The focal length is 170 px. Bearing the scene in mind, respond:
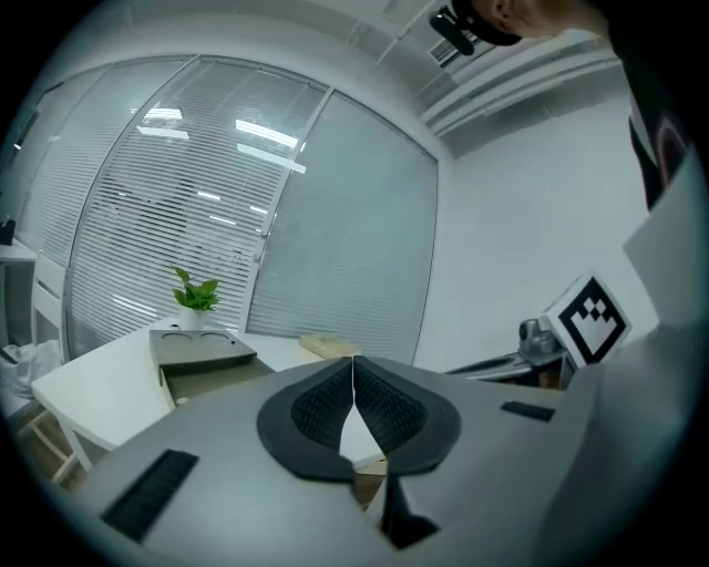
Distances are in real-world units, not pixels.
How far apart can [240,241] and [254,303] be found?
10.61 inches

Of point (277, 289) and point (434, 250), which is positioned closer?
point (277, 289)

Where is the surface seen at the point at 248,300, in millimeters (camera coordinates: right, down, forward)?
(-436, 82, 627)

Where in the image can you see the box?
[199,356]

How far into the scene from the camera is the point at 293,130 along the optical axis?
68.1cm

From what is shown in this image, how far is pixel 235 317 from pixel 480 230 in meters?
1.682

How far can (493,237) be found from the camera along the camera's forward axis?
101.8 cm

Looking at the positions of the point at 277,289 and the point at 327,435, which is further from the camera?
the point at 277,289

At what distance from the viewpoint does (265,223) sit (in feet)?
2.134

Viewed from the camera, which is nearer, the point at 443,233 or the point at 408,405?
the point at 408,405

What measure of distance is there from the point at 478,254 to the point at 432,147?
1103mm

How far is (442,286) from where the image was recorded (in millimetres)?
1234

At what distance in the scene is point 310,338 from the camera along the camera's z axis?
0.653 metres

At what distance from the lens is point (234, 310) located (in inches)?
23.91

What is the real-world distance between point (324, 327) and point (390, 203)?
2.775ft

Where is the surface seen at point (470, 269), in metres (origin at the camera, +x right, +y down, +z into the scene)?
(0.899, -0.088, 1.133)

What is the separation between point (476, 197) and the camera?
117.2 cm

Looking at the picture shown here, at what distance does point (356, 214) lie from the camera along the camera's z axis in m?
0.880
